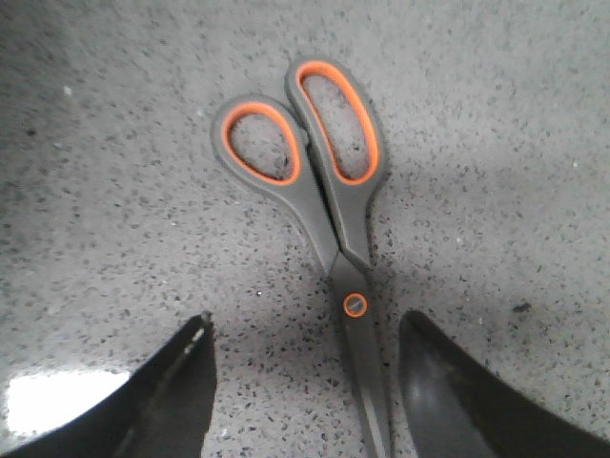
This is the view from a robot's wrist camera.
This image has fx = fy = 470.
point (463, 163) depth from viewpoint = 24.1 cm.
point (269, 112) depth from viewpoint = 21.8 cm.
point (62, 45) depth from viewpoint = 21.9 cm.
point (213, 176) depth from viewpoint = 21.9 cm.
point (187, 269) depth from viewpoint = 20.9 cm.
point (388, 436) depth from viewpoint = 20.4 cm.
